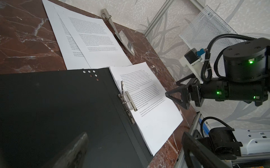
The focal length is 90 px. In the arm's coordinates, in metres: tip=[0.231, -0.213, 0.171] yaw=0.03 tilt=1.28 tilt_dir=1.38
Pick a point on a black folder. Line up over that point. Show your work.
Black folder: pixel (58, 109)
Going straight down, the gripper lands at: (87, 158)
Gap right in the picture ≈ -0.084 m
Gap up in the picture ≈ 0.074 m
Picture right, in the arm's axes = (cos(yaw), sin(yaw)) = (cos(0.03), sin(0.03)) = (1.000, 0.030)
Picture up, in the arm's axes = (-sin(yaw), cos(yaw)) = (-0.030, 1.000)
Move = gap right · picture right + gap up · picture up = -0.084 · (1.000, 0.030) + 0.074 · (-0.030, 1.000) = (-0.086, 0.071) m
Goal = tip + move = (0.231, -0.213) + (-0.086, 0.071) = (0.145, -0.142) m
Length of the move = √((-0.086)² + 0.071²) = 0.112 m
Already lined up (within 0.02 m)? 0.112 ≥ 0.02, so no
